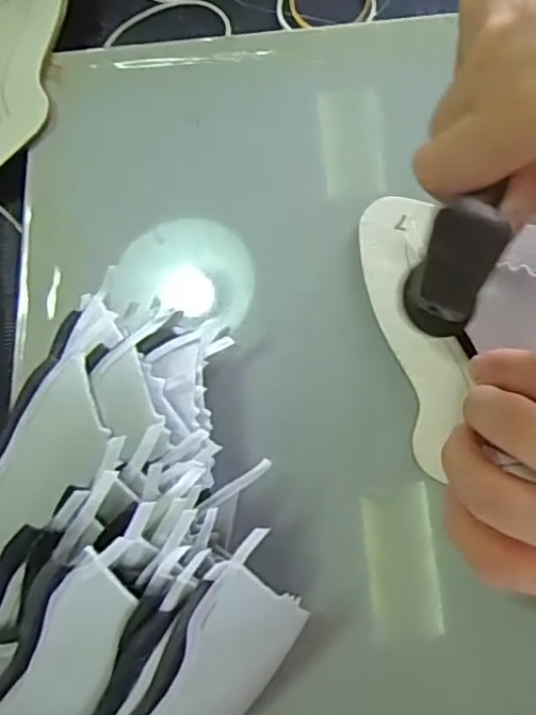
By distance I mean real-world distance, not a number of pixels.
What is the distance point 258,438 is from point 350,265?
0.269ft

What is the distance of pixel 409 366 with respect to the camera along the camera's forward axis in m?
0.260

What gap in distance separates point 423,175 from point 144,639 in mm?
165

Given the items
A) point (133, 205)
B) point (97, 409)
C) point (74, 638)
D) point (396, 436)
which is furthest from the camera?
point (133, 205)

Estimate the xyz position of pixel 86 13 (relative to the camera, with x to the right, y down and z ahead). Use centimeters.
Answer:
(-9.4, -18.2, 33.7)

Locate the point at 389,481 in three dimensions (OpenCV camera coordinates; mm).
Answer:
(50, 48, 258)

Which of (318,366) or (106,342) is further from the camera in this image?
(318,366)

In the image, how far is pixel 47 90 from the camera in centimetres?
31.4

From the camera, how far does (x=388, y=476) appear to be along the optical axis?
0.259 metres

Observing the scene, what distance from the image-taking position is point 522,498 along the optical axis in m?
0.197

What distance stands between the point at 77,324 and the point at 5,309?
9.1 centimetres

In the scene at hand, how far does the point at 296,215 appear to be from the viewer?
280mm

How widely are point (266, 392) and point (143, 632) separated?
0.327ft

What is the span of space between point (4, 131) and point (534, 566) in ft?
0.967

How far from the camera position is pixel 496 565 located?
0.692 ft

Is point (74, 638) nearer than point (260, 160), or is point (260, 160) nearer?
point (74, 638)

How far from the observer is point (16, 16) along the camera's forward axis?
12.86 inches

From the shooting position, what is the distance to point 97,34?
337 millimetres

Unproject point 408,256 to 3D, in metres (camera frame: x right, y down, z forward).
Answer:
(0.060, -0.043, 0.263)

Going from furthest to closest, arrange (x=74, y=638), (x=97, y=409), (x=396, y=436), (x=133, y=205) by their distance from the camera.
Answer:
(x=133, y=205) > (x=396, y=436) > (x=97, y=409) > (x=74, y=638)

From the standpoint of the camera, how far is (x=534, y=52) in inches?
6.41

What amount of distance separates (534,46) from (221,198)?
6.06 inches

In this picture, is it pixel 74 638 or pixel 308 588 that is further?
pixel 308 588
